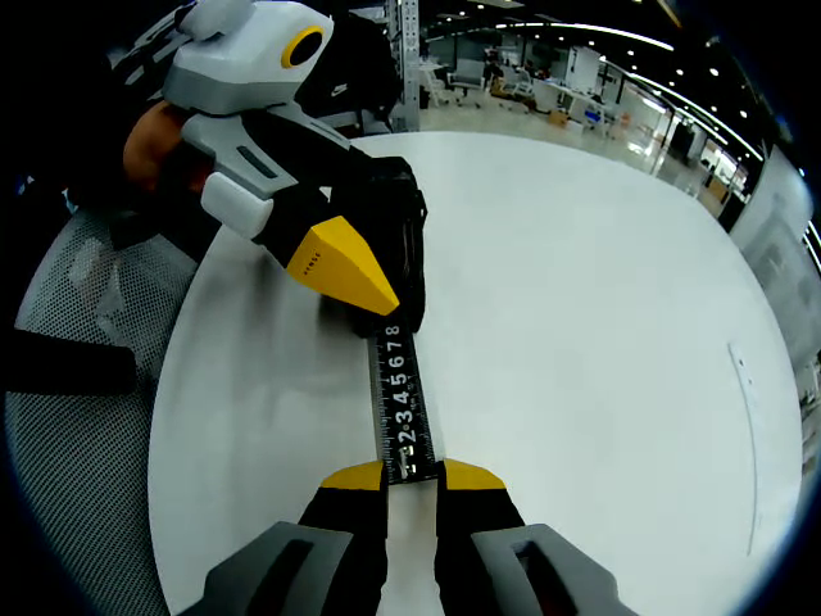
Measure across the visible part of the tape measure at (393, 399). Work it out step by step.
Actual size ≈ 2.3 cm
Edge pixels: (373, 403), (423, 395)
Size in pixels = √((423 - 373)² + (403 - 395)²) = 51 px
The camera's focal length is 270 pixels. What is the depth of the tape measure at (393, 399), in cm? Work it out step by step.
Distance from the camera = focal length · actual size / size in pixels = 270 · 2.3 / 51 = 12.2 cm
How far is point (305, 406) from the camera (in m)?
0.144
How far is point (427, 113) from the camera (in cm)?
257.7
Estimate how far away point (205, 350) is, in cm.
16.3
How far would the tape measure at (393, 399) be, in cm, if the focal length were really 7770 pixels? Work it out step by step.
Distance from the camera = focal length · actual size / size in pixels = 7770 · 2.3 / 51 = 350.4 cm
